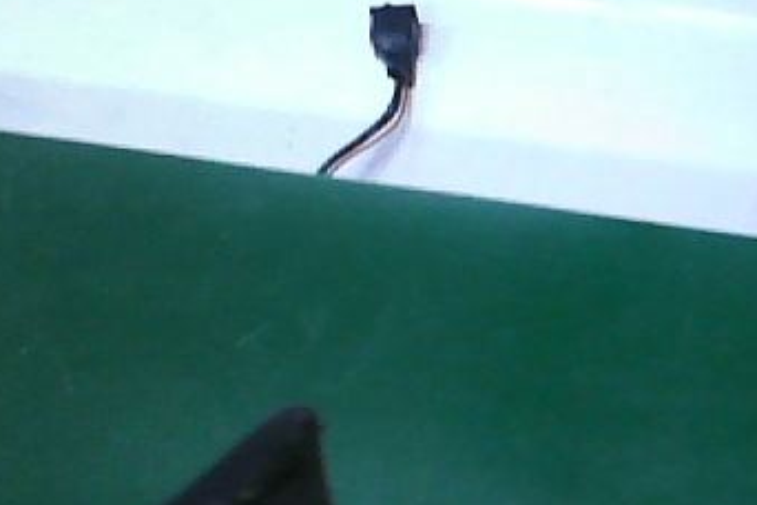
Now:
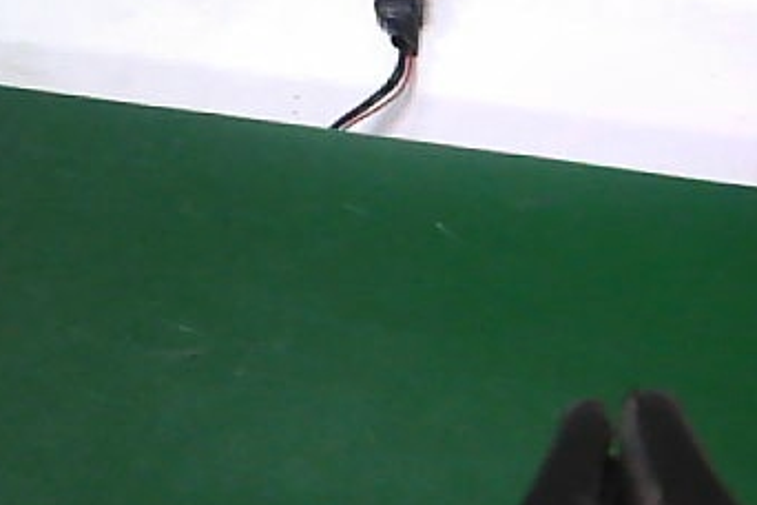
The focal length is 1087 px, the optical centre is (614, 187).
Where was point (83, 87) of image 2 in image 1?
[77, 122]
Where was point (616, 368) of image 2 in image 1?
[614, 427]
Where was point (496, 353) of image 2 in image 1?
[493, 411]
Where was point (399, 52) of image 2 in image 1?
[395, 83]
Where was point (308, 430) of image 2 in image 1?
hidden
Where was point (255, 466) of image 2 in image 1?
out of view
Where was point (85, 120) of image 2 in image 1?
[78, 168]
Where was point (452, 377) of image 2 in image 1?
[449, 437]
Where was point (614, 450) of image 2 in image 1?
on the gripper
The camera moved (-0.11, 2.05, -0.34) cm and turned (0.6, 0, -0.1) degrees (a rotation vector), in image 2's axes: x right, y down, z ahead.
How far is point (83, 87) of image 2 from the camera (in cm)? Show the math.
Same point in image 1: (77, 122)
Lens distortion: small
With the camera's turn undone = (77, 122) rotated by (-0.6, 0, 0.1) degrees = (77, 132)
Parallax in y = 132 − 87 = 45 px
Pixels from centre = 132 − 187 = -55 px
Depth = (focal length × move down − pixels from centre × move ahead) ÷ parallax = (1087 × 2.05 − (-55) × (-0.34)) ÷ 45 = (2228.35 − 18.7) ÷ 45 = 2209.65 ÷ 45 = 49.1 cm
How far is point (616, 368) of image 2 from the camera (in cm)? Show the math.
Same point in image 1: (614, 427)
Lens distortion: small
With the camera's turn undone = (614, 427) rotated by (-0.6, 0, 0.1) degrees = (614, 439)
Parallax in y = 439 − 368 = 71 px
Pixels from centre = 439 − 187 = 252 px
Depth = (focal length × move down − pixels from centre × move ahead) ÷ parallax = (1087 × 2.05 − 252 × (-0.34)) ÷ 71 = (2228.35 − (-85.68)) ÷ 71 = 2314.03 ÷ 71 = 32.6 cm
